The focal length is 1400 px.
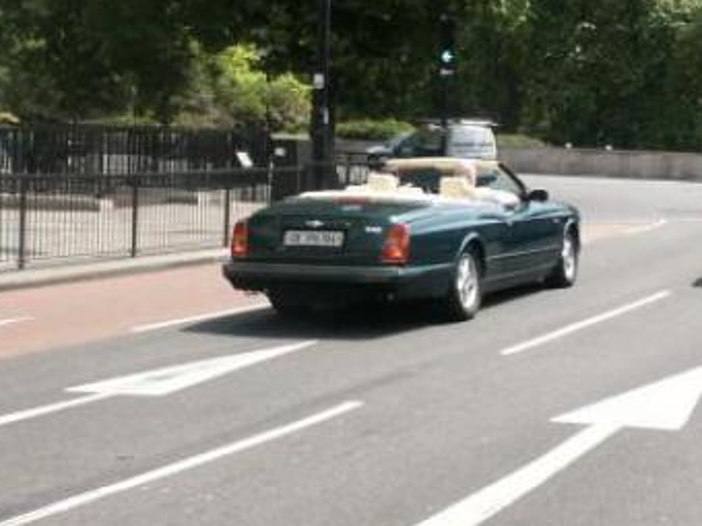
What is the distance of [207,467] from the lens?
6379 millimetres

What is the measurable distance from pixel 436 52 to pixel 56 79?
1132 cm

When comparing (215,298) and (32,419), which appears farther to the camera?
(215,298)

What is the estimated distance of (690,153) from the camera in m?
57.1

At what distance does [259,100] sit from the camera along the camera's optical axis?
55966 millimetres

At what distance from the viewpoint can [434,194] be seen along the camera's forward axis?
12217 mm

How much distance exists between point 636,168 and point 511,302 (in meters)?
44.3

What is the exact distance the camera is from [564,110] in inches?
2469

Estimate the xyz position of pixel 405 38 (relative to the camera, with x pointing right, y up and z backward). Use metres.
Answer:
(1.12, 4.63, -28.66)

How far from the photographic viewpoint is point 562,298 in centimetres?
1331

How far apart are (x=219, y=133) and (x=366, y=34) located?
168 inches

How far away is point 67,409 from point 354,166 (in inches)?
580

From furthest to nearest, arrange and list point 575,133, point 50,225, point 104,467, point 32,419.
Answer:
point 575,133 → point 50,225 → point 32,419 → point 104,467

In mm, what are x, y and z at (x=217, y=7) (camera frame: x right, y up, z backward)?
(-2637, 5076, -27828)

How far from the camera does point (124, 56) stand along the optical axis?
1313 inches

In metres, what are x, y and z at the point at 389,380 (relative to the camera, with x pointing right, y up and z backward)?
(0.24, -0.72, -8.67)

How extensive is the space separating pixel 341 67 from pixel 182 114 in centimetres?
2278

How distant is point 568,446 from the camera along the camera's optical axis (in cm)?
672

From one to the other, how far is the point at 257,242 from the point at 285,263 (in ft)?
1.08

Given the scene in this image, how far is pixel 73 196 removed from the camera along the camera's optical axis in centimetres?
1560

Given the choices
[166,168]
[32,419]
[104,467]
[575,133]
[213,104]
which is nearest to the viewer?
[104,467]

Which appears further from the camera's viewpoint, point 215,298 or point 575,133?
point 575,133

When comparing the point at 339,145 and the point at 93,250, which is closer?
the point at 93,250
